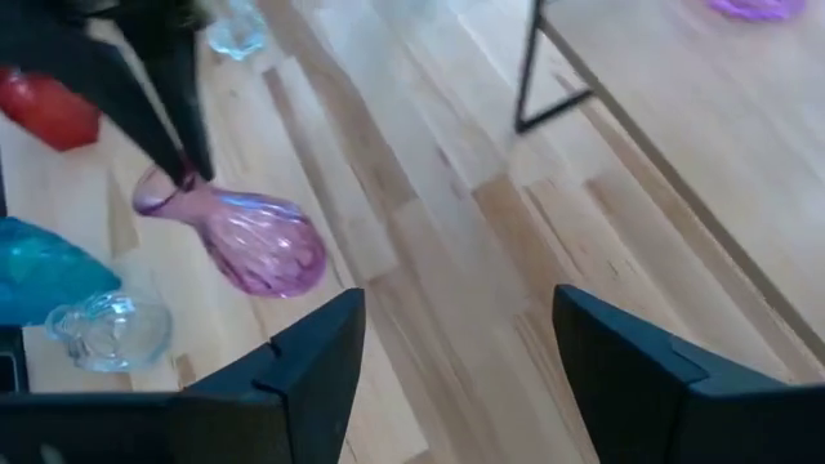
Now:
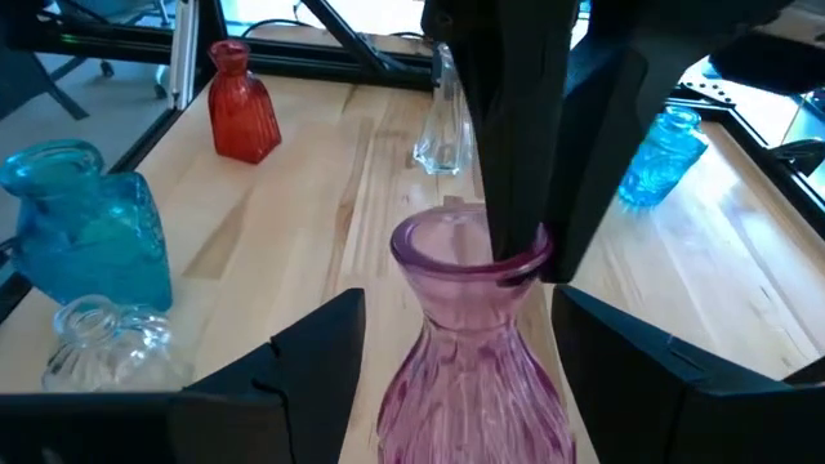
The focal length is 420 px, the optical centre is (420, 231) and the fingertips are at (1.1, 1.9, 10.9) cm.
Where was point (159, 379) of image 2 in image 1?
[148, 328]
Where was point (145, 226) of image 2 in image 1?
[46, 249]
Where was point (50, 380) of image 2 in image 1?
[80, 362]
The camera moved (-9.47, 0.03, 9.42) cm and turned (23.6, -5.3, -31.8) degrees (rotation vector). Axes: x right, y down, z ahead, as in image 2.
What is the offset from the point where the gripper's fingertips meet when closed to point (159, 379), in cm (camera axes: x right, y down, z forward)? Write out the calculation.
Match in image 1: (148, 328)
Lens distortion: small
Corrected for the turn = (148, 328) rotated by (-23.6, 5.3, 31.8) degrees = (115, 346)
Disparity in x = 115 - 159 = -44 px
Pixels from centre = 115 - 420 = -305 px
Depth = (focal length × move right - pixels from centre × move ahead) / disparity = (420 × (-9.47) - (-305) × 9.42) / (-44) = (-3977.4 - (-2873.1)) / (-44) = -1104.3 / (-44) = 25.1 cm
Right of the camera ≈ -15.8 cm
Down from the camera ≈ 9.0 cm
From the fingertips = (right, down, depth) - fingertips = (-15.8, 9.0, 25.1) - (1.1, 1.9, 10.9) = (-16.9, 7.1, 14.2) cm
Between the fingers? no
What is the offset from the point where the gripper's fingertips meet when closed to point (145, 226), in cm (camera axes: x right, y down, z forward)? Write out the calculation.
Match in image 1: (46, 249)
Lens distortion: small
Corrected for the turn = (46, 249) rotated by (-23.6, 5.3, 31.8) degrees = (106, 230)
Disparity in x = 106 - 145 = -39 px
Pixels from centre = 106 - 420 = -314 px
Depth = (focal length × move right - pixels from centre × move ahead) / disparity = (420 × (-9.47) - (-314) × 9.42) / (-39) = (-3977.4 - (-2957.88)) / (-39) = -1019.52 / (-39) = 26.1 cm
Right of the camera ≈ -17.3 cm
Down from the camera ≈ -0.3 cm
From the fingertips = (right, down, depth) - fingertips = (-17.3, -0.3, 26.1) - (1.1, 1.9, 10.9) = (-18.4, -2.2, 15.2) cm
Between the fingers? no
